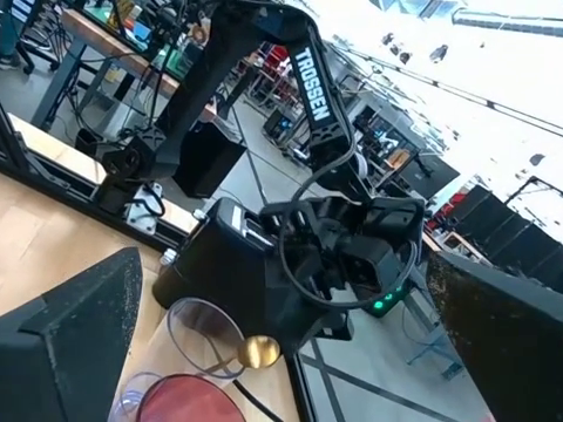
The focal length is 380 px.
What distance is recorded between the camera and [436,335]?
3333mm

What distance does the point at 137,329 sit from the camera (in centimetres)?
48.3

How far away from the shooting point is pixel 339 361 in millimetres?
2551

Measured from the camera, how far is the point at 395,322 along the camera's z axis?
3780mm

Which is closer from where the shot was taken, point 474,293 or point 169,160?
point 474,293

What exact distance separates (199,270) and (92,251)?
0.544 feet

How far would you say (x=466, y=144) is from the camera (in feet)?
15.44

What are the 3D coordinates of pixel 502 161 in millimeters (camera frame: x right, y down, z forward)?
(2495, -566, 4495)

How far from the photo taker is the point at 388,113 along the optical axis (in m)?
5.00

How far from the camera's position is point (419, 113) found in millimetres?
4918

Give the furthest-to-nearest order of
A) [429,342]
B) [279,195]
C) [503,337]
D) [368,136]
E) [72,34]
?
[368,136] → [279,195] → [429,342] → [72,34] → [503,337]

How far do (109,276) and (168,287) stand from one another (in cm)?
49.2

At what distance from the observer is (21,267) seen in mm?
436

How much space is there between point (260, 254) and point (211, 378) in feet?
0.82

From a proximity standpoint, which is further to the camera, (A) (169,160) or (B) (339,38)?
(B) (339,38)

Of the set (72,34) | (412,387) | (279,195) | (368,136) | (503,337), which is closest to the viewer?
(503,337)

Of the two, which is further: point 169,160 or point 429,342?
point 429,342

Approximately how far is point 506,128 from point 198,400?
16.512ft

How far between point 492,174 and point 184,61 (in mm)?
3869

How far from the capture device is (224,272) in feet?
1.74

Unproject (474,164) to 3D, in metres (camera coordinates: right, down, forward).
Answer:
(2.253, -0.545, 4.637)

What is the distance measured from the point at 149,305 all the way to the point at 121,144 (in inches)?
10.10

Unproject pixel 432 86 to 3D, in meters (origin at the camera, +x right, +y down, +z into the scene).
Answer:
(1.849, -1.545, 4.834)
